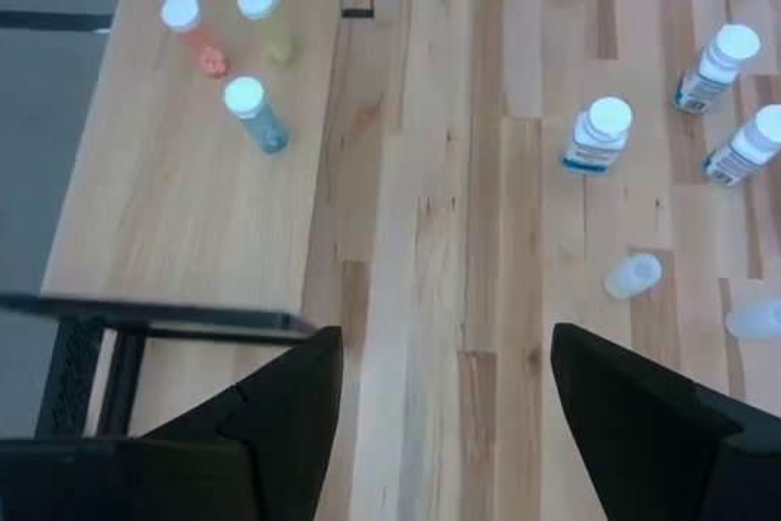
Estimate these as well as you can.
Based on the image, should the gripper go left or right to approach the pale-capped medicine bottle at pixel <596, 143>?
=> right
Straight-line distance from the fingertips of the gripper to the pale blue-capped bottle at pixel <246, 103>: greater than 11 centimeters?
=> yes
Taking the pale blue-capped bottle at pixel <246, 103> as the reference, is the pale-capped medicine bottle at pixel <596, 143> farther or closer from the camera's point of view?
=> farther
